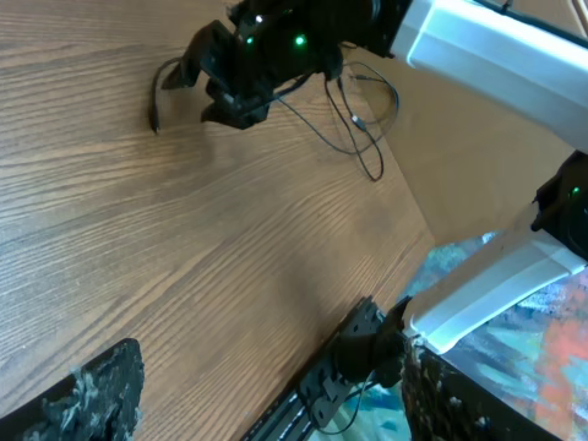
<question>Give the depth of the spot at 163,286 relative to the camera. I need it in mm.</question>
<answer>Approximately 435 millimetres.</answer>
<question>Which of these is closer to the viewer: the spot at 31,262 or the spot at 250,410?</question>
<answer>The spot at 31,262.</answer>
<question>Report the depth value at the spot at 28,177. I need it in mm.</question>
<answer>Approximately 368 millimetres.</answer>
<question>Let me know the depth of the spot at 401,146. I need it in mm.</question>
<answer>Approximately 999 millimetres.</answer>
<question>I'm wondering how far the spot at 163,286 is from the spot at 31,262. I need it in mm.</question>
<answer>Approximately 132 millimetres.</answer>
